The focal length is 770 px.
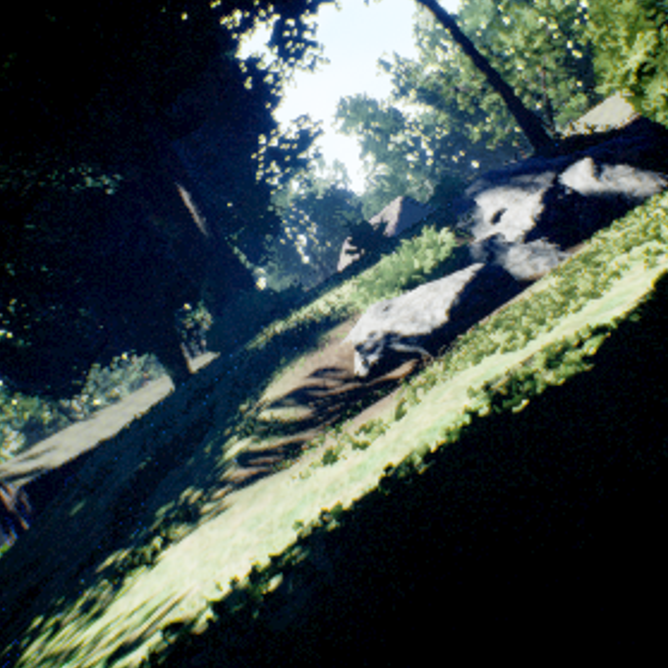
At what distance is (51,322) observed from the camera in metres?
43.6

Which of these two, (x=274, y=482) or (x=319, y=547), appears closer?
(x=319, y=547)

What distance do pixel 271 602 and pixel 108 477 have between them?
1675cm

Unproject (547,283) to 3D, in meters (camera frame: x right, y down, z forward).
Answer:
(3.99, -0.99, 14.21)

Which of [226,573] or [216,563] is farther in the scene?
[216,563]

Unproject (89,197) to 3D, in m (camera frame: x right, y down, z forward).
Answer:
(-11.81, -6.74, 36.83)

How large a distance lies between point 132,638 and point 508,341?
5094 millimetres

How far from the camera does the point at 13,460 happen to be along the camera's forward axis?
53.1 m

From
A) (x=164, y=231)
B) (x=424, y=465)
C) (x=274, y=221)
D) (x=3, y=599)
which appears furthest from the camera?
(x=274, y=221)

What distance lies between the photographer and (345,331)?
17.3 metres

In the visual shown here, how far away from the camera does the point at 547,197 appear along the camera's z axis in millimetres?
19038

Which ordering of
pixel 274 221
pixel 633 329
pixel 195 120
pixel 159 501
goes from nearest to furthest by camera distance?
pixel 633 329
pixel 159 501
pixel 195 120
pixel 274 221

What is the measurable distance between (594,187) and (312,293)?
9103mm

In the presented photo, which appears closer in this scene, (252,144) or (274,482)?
(274,482)

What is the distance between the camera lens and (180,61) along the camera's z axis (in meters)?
32.5

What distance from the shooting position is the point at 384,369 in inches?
578

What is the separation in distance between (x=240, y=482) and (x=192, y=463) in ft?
13.1

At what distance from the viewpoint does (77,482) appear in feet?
79.0

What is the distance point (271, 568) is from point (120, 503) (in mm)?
11384

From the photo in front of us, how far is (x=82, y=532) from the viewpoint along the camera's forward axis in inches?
737

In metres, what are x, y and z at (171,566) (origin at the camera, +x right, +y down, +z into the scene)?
(-1.89, 2.65, 9.59)

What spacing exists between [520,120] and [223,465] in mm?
21774

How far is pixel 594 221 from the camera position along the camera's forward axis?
1876 centimetres
